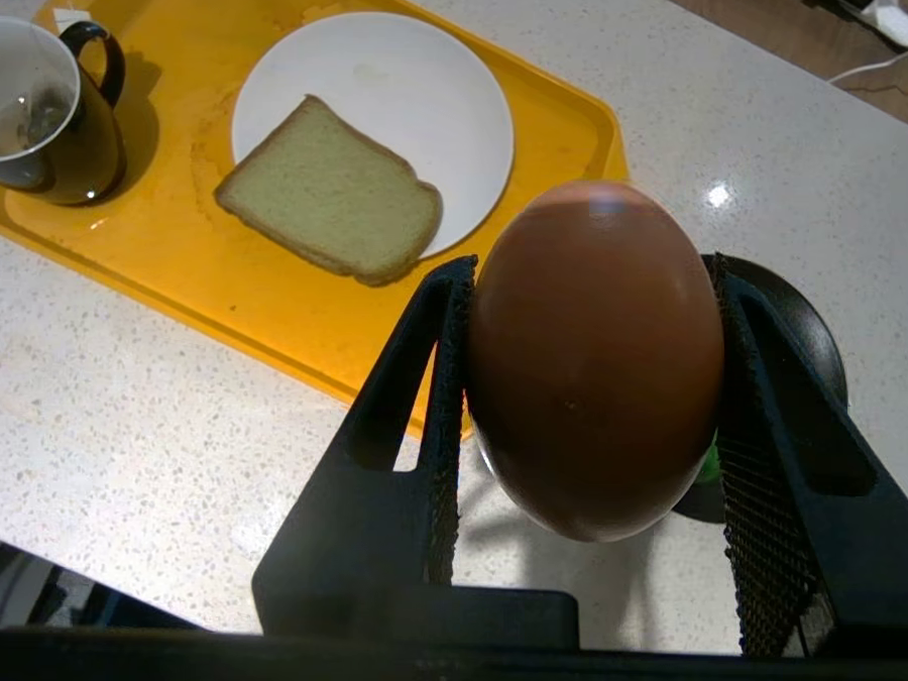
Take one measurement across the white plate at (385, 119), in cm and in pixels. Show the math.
Physical size: about 20.0 cm
Opposite edges: (262, 57), (505, 180)
Size in the image = sqrt((505 - 262)^2 + (180 - 57)^2) = 272 px
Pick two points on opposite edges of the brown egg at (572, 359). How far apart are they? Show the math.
Physical size: about 3.8 cm
Opposite edges: (469, 356), (722, 365)
Size in the image = sqrt((722 - 469)^2 + (365 - 356)^2) = 253 px
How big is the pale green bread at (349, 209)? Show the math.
Physical size: about 13.5 cm
Opposite edges: (260, 145), (417, 258)
Size in the image = sqrt((417 - 260)^2 + (258 - 145)^2) = 193 px
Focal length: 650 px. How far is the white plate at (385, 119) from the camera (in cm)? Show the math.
Distance = focal length * physical size / size in the image = 650 * 20.0 / 272 = 47.8 cm
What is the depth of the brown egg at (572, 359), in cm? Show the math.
Distance = focal length * physical size / size in the image = 650 * 3.8 / 253 = 9.8 cm
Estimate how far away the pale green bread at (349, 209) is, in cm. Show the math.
Distance = focal length * physical size / size in the image = 650 * 13.5 / 193 = 45.5 cm
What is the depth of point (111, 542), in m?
0.41
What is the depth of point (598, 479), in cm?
9.3
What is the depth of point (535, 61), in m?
0.53
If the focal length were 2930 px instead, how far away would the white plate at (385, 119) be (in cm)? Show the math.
Distance = focal length * physical size / size in the image = 2930 * 20.0 / 272 = 215.4 cm
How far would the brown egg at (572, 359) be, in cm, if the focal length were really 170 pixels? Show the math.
Distance = focal length * physical size / size in the image = 170 * 3.8 / 253 = 2.6 cm
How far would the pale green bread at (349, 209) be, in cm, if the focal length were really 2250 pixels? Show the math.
Distance = focal length * physical size / size in the image = 2250 * 13.5 / 193 = 157.4 cm
